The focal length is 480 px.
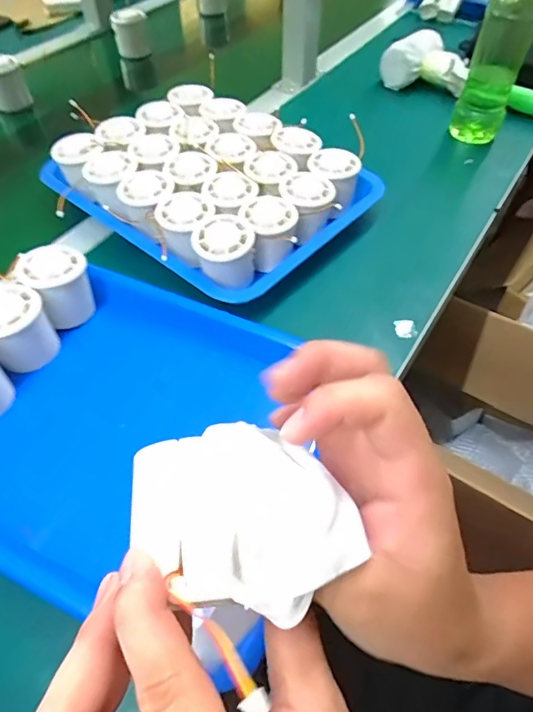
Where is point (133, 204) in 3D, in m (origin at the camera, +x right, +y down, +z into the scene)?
(-0.133, -0.152, 0.480)

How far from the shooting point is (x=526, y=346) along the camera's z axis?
2.854ft

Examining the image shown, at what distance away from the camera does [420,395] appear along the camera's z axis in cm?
99.7

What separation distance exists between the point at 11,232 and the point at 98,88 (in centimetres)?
37.9

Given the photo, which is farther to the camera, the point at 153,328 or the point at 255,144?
the point at 255,144

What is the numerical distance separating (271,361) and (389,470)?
247 millimetres

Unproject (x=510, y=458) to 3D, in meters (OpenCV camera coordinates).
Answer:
(0.521, 0.219, 1.021)

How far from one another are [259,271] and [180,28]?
3.317ft

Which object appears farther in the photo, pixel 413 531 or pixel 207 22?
pixel 207 22

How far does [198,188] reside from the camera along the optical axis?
1.639ft

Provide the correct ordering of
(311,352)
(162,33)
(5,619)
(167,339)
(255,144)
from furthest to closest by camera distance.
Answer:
(162,33)
(255,144)
(167,339)
(5,619)
(311,352)

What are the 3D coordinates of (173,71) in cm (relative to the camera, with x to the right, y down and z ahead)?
(-25.0, -76.6, 128.7)

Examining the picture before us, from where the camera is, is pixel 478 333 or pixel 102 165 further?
pixel 478 333

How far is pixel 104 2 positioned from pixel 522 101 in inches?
29.02

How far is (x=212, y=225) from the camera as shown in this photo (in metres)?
0.45

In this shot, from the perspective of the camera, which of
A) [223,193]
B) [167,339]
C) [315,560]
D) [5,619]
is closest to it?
[315,560]

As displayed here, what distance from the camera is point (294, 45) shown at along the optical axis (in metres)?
0.68

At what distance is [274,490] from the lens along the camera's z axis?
171mm

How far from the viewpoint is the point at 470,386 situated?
0.94 m

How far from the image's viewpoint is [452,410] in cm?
99.9

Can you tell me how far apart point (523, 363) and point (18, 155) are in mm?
941

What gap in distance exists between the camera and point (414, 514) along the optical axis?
0.18m

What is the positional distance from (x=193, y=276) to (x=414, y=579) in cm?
34.0
